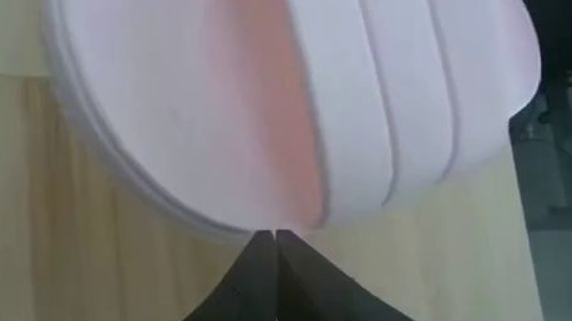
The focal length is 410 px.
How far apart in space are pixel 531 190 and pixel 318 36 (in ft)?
9.192

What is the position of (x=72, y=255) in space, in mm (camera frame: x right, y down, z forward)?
(-128, 57, 227)

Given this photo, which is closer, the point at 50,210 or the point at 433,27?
the point at 433,27

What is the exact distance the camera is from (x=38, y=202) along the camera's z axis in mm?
219

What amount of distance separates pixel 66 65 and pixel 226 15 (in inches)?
1.81

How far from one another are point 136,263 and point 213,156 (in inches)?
6.75

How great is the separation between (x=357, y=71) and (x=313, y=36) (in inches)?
0.65

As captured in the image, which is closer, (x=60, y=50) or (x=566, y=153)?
(x=60, y=50)

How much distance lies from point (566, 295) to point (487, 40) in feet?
10.976

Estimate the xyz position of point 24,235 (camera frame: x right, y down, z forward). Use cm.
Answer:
(-14.9, 4.3, 21.2)

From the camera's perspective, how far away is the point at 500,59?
0.143m

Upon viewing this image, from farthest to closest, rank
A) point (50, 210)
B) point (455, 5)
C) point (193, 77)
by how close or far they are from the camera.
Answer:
point (50, 210)
point (455, 5)
point (193, 77)

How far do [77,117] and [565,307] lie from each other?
342.1 centimetres

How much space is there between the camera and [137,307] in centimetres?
24.6

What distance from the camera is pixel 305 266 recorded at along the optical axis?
0.268 ft

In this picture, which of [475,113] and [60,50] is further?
[475,113]

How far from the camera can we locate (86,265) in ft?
0.757

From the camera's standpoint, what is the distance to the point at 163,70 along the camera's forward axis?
0.106m

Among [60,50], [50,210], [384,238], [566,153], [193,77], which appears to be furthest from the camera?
[566,153]

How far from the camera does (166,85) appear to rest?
0.348ft

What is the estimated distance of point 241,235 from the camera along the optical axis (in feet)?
0.385

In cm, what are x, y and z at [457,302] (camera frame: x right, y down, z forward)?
(17.8, 14.9, 43.8)

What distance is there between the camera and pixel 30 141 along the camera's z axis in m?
0.222
